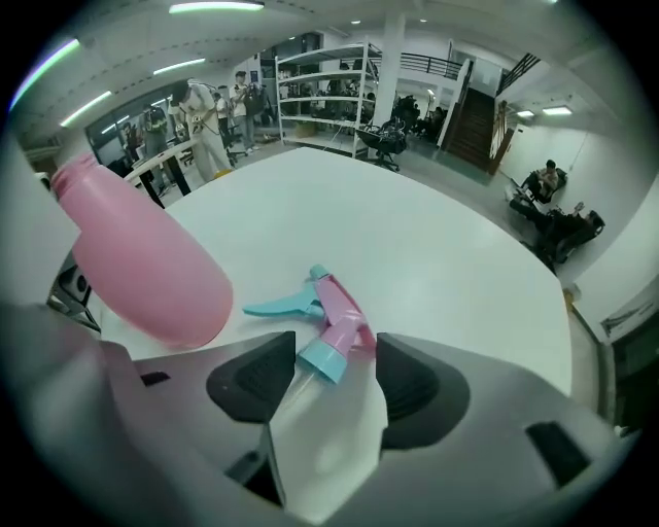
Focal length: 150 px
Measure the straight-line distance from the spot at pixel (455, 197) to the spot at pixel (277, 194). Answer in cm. 270.5 cm
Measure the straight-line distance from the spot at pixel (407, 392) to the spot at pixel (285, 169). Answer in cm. 40.7 cm
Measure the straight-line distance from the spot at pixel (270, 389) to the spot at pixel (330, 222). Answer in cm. 19.4 cm
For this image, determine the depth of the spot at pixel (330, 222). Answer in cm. 21.5 cm
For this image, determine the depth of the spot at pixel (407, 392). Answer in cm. 6.5 cm
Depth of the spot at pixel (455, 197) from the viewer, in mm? 1927 mm
